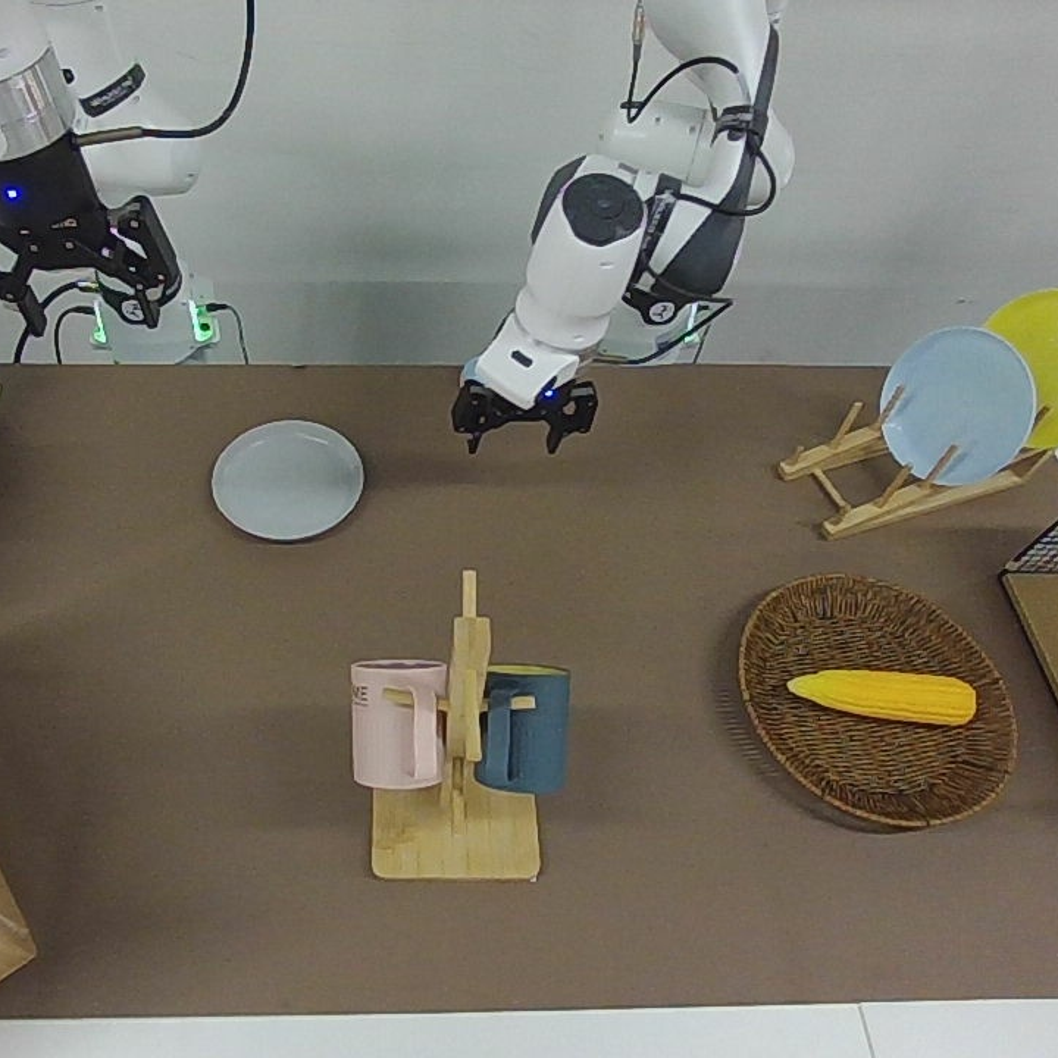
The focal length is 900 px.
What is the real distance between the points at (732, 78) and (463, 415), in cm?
39.8
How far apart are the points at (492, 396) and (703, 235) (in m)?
0.258
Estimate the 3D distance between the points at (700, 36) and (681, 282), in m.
0.222
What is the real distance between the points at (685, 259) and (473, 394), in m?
0.246
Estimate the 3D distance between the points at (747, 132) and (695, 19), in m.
0.111
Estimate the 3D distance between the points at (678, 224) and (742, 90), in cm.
13.7
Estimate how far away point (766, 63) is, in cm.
80.8
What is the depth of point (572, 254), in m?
0.752
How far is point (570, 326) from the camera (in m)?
0.818
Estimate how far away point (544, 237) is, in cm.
76.5
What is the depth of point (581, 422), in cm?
99.2
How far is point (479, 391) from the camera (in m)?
0.948
